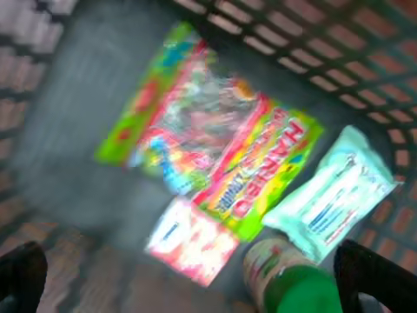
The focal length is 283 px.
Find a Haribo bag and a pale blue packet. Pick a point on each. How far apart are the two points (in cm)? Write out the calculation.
Haribo bag: at (262, 165), depth ~ 27.8 cm
Pale blue packet: at (330, 191), depth ~ 27.4 cm
Gap in the image plane ~ 7.1 cm
Depth gap = 27.8 - 27.4 = 0.4 cm
Total distance = sqrt(gap in the image plane**2 + depth gap**2) = sqrt(7.1**2 + 0.4**2) = 7.1 cm
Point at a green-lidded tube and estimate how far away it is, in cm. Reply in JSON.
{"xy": [295, 283], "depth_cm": 22.6}
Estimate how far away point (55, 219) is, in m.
0.264
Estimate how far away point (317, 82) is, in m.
0.262
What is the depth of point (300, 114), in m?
0.280
